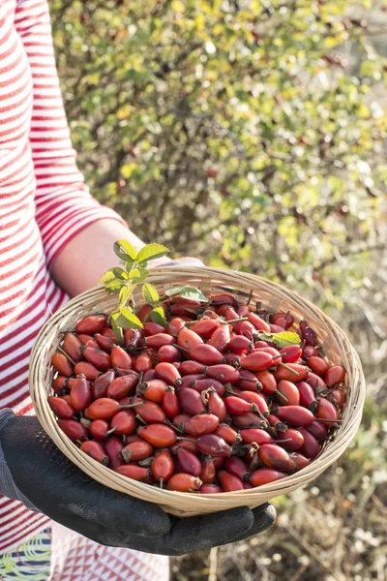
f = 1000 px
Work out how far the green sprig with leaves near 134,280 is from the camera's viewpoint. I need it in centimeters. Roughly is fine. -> approx. 86 centimeters
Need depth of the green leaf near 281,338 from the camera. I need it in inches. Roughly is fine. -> approx. 34 inches
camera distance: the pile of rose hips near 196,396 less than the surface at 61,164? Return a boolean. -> true
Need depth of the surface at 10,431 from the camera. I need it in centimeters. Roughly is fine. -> approx. 80 centimeters
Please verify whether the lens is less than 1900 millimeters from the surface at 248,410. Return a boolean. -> true
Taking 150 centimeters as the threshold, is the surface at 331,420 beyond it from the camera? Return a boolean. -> false
